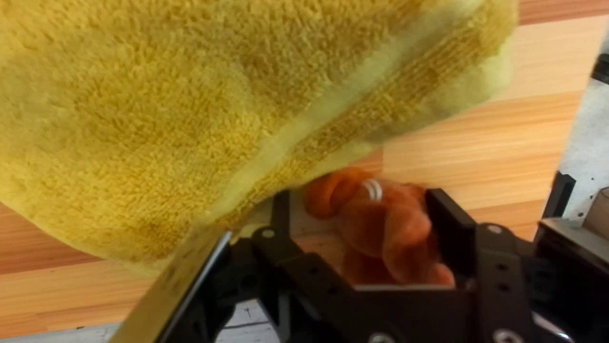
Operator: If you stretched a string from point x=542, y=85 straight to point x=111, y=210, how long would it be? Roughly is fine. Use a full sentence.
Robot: Between point x=542, y=85 and point x=111, y=210, the distance is 184 mm.
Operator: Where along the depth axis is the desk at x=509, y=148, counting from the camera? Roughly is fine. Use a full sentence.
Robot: The estimated depth of the desk at x=509, y=148 from the camera is 160 mm.
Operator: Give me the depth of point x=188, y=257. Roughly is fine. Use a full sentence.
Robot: Along the camera's viewing axis, point x=188, y=257 is 106 mm out.
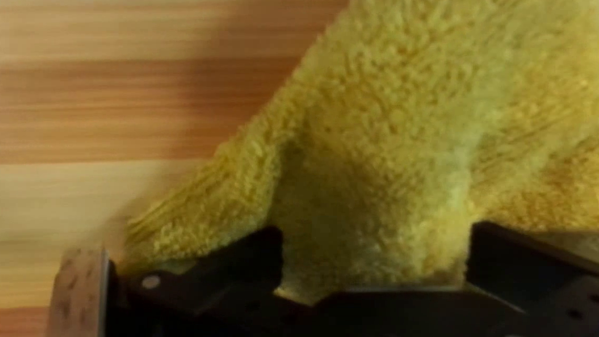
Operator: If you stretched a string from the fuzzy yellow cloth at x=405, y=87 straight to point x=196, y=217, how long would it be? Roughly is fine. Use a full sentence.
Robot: Between the fuzzy yellow cloth at x=405, y=87 and point x=196, y=217, the distance is 67 mm.
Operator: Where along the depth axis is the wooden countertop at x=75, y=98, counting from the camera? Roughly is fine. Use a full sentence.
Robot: The estimated depth of the wooden countertop at x=75, y=98 from the camera is 107 mm.
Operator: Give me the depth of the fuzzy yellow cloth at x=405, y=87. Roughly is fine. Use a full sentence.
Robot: Along the camera's viewing axis, the fuzzy yellow cloth at x=405, y=87 is 96 mm out.
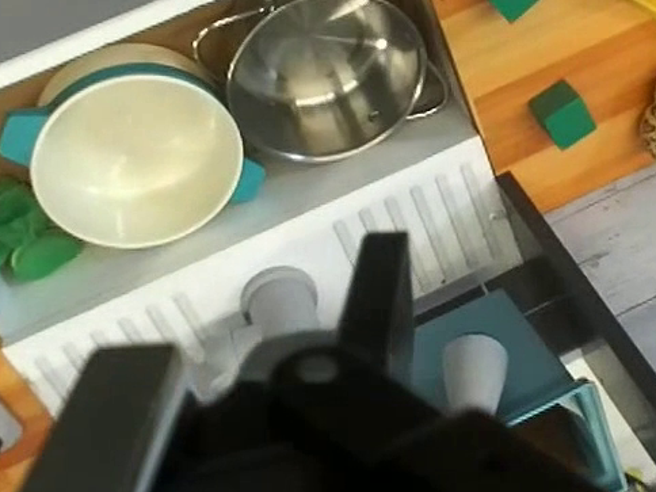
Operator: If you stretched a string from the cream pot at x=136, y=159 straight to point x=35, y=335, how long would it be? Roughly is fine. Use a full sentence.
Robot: Between the cream pot at x=136, y=159 and point x=35, y=335, the distance is 126 mm.
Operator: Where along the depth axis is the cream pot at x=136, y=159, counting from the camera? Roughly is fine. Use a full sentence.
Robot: The estimated depth of the cream pot at x=136, y=159 from the camera is 692 mm.
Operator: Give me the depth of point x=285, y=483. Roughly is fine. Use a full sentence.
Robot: Along the camera's viewing axis, point x=285, y=483 is 109 mm out.
